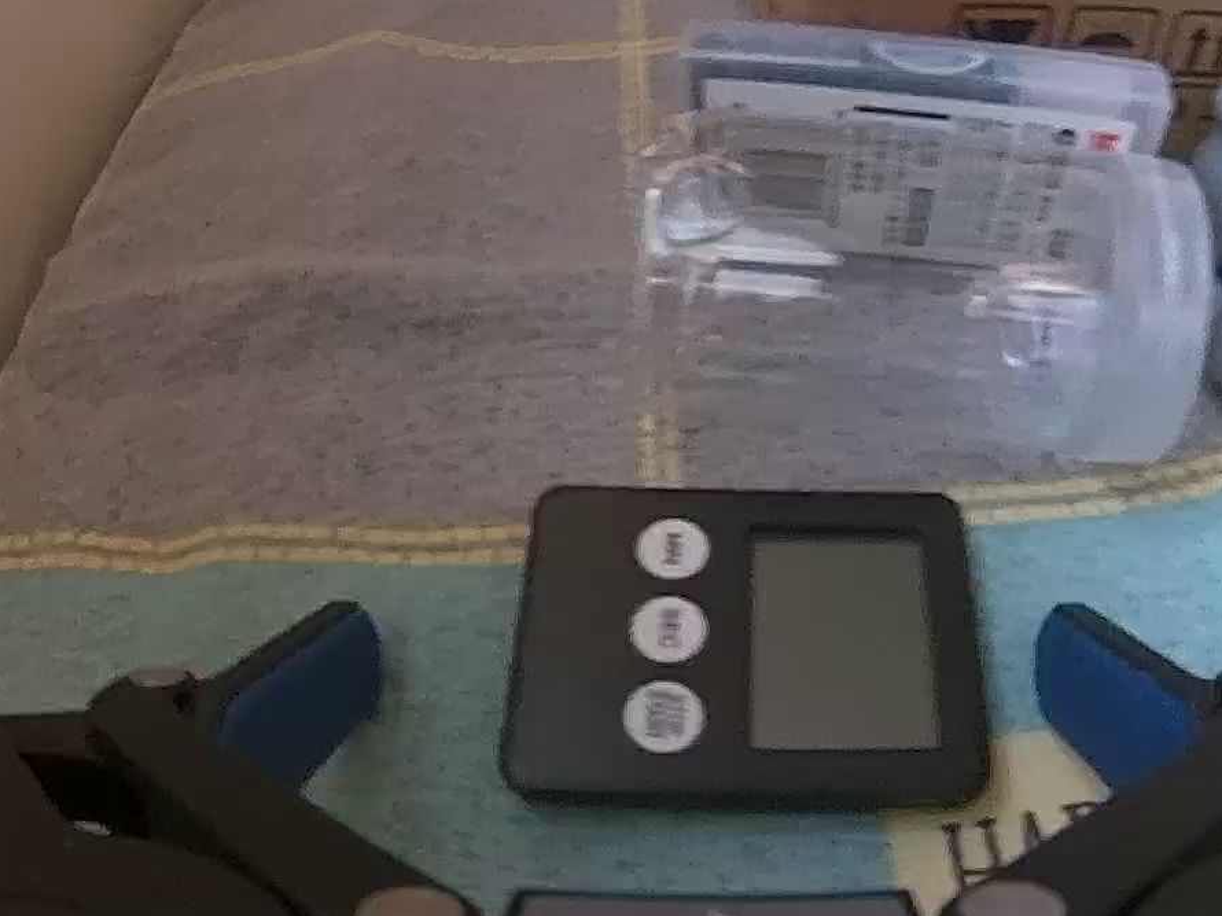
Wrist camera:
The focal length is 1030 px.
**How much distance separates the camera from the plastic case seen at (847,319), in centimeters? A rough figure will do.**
18 centimeters

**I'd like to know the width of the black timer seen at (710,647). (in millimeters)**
68 millimeters

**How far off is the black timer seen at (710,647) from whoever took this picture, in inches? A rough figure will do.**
6 inches

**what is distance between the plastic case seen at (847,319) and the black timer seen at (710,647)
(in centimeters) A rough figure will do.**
6 centimeters

